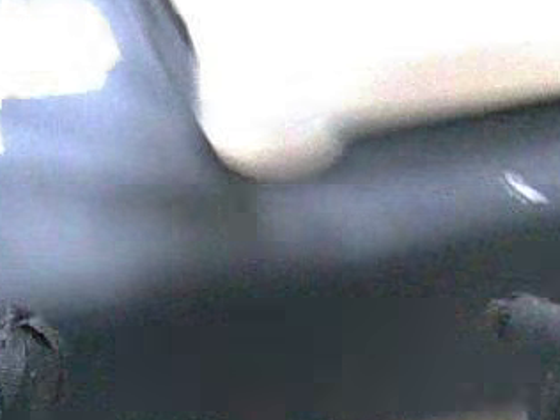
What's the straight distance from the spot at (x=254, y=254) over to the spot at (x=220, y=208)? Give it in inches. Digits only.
0.9
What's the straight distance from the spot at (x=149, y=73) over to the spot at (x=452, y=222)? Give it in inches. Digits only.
5.5
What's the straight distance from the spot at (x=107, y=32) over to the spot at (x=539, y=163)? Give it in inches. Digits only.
7.6
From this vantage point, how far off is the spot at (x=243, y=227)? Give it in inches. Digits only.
9.5
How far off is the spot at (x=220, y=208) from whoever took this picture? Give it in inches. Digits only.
9.7
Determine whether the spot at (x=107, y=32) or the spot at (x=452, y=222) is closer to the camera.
spot at (x=452, y=222)
